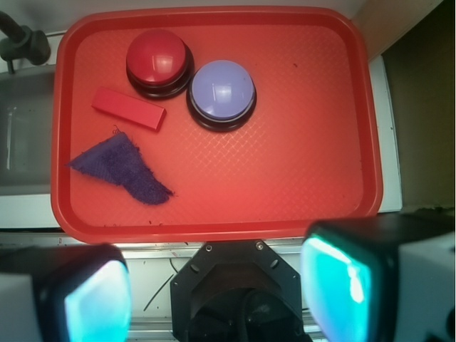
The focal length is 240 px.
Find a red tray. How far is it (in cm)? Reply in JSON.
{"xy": [301, 164], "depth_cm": 29.4}
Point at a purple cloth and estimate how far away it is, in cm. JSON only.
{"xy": [115, 162], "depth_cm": 27.4}
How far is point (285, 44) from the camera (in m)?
0.31
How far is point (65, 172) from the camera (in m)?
0.28
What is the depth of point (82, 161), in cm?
27.1
